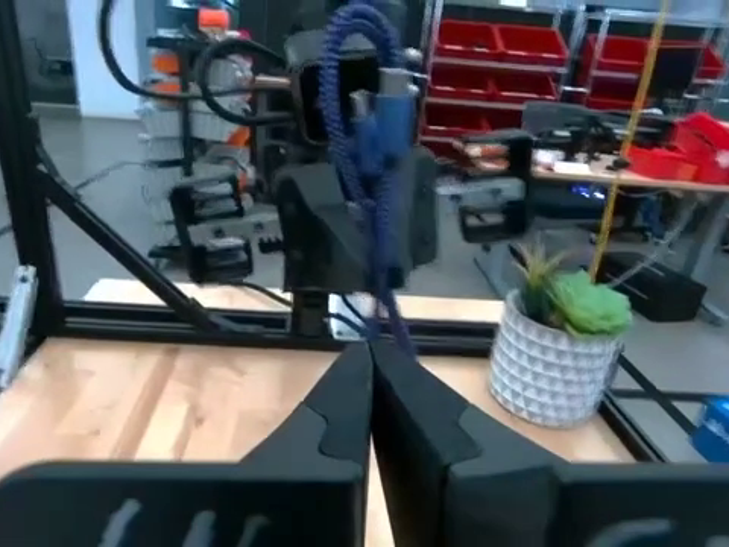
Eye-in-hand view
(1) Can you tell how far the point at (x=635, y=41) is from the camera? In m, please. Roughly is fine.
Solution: Approximately 4.3 m
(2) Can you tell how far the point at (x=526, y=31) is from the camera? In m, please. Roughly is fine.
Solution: Approximately 4.0 m
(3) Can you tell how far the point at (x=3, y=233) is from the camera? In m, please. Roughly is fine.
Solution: Approximately 2.9 m
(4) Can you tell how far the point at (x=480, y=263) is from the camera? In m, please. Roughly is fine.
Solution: Approximately 3.2 m
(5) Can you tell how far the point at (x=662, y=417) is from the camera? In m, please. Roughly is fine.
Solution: Approximately 2.1 m
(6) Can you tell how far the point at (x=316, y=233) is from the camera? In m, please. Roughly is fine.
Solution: Approximately 0.2 m
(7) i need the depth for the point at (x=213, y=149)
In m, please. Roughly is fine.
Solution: Approximately 2.8 m
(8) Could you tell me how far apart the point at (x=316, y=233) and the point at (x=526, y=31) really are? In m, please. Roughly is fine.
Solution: Approximately 4.4 m
